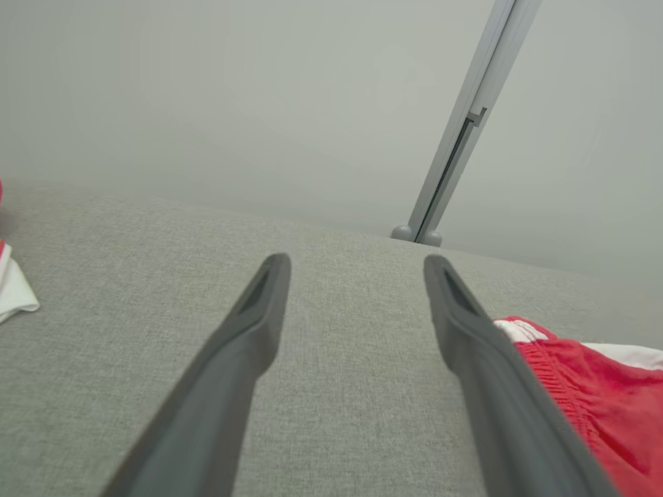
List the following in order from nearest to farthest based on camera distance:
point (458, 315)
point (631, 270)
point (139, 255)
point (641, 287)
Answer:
1. point (458, 315)
2. point (139, 255)
3. point (641, 287)
4. point (631, 270)

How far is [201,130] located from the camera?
0.637 meters

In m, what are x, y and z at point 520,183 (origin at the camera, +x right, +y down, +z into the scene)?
(0.378, -0.130, 0.678)

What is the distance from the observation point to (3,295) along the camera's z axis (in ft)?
0.764

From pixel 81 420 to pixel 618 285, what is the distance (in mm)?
583

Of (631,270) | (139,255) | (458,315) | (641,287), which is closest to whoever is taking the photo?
(458,315)

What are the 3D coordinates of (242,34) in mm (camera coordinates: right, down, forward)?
(-135, -328, 552)

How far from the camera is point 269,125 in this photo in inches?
24.72

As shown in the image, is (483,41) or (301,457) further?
(483,41)

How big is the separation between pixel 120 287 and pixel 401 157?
0.514m

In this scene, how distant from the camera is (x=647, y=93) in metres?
0.569

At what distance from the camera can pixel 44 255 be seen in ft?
0.928

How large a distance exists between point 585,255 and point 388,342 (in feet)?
2.406

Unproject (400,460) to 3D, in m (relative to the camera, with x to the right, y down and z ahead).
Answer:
(0.039, 0.120, 0.199)

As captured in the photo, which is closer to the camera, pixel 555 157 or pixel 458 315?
pixel 458 315

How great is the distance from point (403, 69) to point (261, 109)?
246 mm

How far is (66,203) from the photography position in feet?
1.151

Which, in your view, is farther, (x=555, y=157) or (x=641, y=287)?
(x=555, y=157)

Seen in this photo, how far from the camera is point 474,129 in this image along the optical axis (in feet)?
2.051

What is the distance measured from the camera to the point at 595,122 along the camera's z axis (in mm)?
605

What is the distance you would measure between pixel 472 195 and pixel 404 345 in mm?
520

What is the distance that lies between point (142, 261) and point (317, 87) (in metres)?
0.423

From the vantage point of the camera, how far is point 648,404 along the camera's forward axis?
0.250 meters
